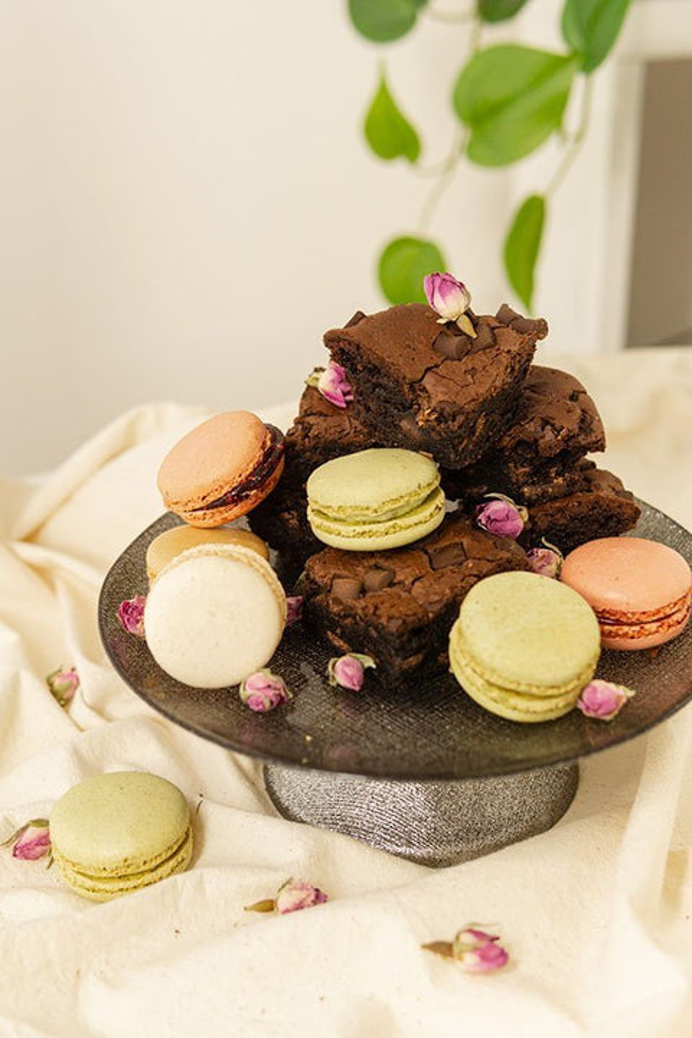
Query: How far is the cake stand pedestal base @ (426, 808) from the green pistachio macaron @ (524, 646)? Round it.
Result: about 9 cm
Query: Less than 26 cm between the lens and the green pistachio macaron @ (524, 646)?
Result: no
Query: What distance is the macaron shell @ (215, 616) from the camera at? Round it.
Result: about 55 cm
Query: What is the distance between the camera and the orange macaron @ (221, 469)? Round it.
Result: about 59 cm
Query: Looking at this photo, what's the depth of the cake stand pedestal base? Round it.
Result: about 59 cm
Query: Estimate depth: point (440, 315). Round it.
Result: about 59 cm
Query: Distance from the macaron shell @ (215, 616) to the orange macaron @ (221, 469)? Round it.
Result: about 6 cm
